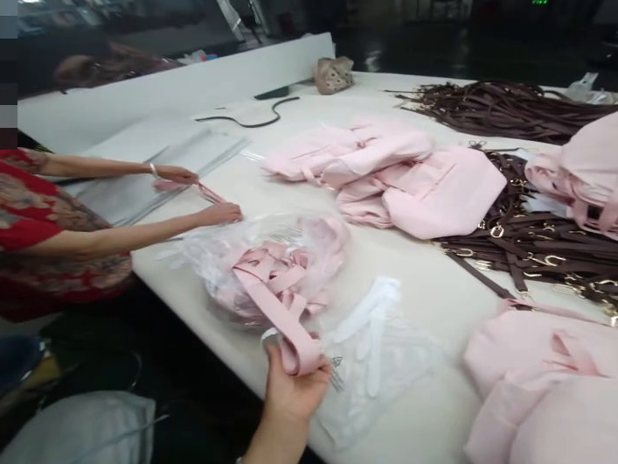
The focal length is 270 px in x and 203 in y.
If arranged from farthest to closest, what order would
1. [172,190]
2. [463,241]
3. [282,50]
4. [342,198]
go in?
1. [282,50]
2. [172,190]
3. [342,198]
4. [463,241]

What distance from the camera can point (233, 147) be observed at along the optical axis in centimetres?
117.5

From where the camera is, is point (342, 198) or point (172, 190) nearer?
point (342, 198)

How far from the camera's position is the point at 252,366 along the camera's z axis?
1.842ft

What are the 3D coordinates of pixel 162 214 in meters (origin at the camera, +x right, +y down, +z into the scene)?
(-0.460, -0.080, 1.005)

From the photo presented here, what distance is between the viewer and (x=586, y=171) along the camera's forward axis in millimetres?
402

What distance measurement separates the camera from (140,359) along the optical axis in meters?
1.527

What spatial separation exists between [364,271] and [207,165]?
874 mm

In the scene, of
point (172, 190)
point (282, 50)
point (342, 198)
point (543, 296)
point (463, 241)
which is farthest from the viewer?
point (282, 50)

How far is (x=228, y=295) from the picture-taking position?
545mm

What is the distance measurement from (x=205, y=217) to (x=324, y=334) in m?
0.485

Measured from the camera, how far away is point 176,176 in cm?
97.3

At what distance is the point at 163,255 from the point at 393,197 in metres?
0.665

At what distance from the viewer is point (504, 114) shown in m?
0.830

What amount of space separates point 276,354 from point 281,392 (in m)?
0.064

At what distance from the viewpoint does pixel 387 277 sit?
580 mm

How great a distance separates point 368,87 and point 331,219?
54.21 inches

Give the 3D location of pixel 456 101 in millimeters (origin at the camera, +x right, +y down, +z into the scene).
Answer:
(620, -731, 984)

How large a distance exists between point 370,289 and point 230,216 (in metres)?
0.472

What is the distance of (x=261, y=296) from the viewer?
519mm

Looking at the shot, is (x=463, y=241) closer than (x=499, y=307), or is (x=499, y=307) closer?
(x=499, y=307)

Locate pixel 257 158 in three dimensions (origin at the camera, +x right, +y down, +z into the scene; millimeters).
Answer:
(-182, -372, 1060)
